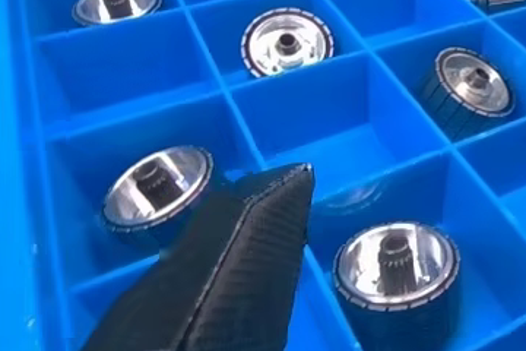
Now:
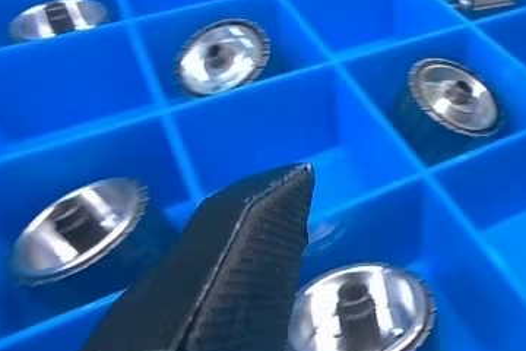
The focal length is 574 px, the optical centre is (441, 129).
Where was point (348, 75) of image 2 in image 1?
[382, 61]
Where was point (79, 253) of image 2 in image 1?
[159, 208]
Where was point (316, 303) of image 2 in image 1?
[363, 251]
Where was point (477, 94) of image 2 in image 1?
[491, 80]
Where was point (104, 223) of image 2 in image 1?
[179, 182]
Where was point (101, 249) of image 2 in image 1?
[177, 205]
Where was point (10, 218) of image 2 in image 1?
[98, 176]
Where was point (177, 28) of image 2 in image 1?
[230, 16]
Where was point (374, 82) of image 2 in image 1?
[404, 68]
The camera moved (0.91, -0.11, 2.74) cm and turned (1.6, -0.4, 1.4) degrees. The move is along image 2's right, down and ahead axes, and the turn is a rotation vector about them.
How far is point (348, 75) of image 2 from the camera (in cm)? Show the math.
Match in image 1: (382, 61)
Lens distortion: small
With the camera's turn undone = (382, 61) rotated by (-1.6, 0.4, -1.4) degrees = (385, 79)
Disparity in x = 385 - 348 = 37 px
Pixels from centre = 385 - 441 = -56 px
Depth = (focal length · move right - pixels from centre · move ahead) / disparity = (574 · 0.91 - (-56) · 2.74) / 37 = (522.34 - (-153.44)) / 37 = 675.78 / 37 = 18.3 cm
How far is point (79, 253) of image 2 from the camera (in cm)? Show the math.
Match in image 1: (159, 208)
Lens distortion: too large to triangulate
Estimated depth ≈ 14.3 cm
